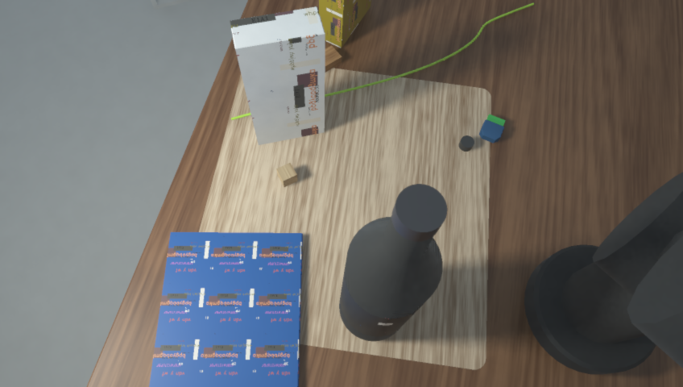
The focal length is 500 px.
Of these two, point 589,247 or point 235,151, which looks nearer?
point 589,247

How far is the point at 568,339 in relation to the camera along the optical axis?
0.52 m

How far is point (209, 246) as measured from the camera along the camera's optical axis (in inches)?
22.61

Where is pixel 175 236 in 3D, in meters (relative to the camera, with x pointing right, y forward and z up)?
(-0.192, 0.577, -0.050)

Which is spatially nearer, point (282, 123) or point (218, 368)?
point (218, 368)

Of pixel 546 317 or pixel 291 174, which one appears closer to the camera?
pixel 546 317

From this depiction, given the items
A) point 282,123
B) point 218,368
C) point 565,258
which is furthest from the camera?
point 282,123

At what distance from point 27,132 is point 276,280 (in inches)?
59.42

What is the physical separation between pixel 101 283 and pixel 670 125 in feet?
4.78

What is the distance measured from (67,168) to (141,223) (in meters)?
0.33

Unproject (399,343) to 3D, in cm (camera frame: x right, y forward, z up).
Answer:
(6.3, 54.8, -16.4)

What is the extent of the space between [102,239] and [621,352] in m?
1.44

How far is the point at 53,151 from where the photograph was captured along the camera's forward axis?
1.65 metres

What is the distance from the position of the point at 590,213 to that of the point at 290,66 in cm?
40.8

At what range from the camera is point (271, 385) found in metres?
0.52

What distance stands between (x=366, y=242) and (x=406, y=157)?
291 millimetres

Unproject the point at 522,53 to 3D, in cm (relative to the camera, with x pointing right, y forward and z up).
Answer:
(25.9, 71.3, 20.0)

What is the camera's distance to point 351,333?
1.805ft

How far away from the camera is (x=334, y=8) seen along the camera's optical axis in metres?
0.64

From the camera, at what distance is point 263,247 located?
22.69 inches

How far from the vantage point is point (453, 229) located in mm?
603

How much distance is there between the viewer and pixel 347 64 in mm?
695

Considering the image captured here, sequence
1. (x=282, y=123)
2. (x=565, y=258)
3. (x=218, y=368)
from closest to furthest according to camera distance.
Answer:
1. (x=218, y=368)
2. (x=565, y=258)
3. (x=282, y=123)
